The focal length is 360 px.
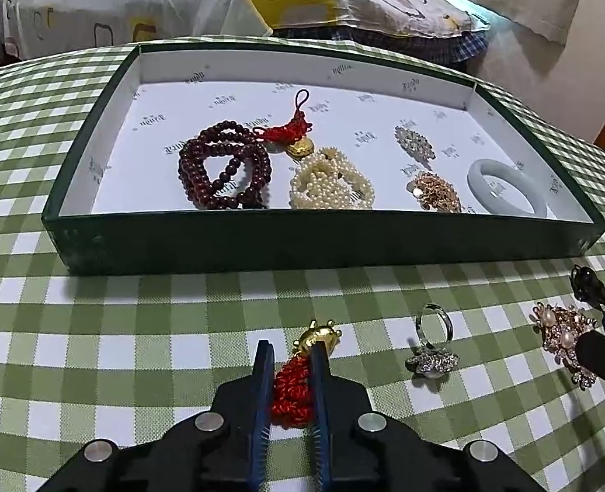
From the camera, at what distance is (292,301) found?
0.148 metres

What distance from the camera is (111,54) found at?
1.023 ft

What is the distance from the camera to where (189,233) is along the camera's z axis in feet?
0.425

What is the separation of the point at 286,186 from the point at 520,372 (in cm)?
15.5

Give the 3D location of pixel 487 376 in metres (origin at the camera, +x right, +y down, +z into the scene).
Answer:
(0.083, 0.057, 0.138)

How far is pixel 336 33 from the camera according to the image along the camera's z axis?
58.1 cm

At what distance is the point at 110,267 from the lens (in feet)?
0.447

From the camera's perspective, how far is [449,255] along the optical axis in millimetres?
174

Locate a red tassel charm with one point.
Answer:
(292, 393)

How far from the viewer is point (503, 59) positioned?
1.337 meters

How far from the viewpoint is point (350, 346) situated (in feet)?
0.455

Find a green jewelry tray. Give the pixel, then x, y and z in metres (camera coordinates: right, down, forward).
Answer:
(187,253), at (-0.046, 0.003, 0.138)

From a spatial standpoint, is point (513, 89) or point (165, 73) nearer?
point (165, 73)

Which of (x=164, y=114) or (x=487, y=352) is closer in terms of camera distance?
(x=487, y=352)

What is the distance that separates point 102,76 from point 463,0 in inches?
66.23

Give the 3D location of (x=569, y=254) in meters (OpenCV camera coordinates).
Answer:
(0.191, 0.003, 0.206)

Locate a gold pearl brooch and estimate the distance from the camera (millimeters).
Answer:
(558, 335), 153 millimeters

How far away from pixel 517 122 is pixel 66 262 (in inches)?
13.99

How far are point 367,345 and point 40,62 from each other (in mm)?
438

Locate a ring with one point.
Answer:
[433, 340]

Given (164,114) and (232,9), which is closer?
(164,114)

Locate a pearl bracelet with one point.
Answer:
(331, 186)
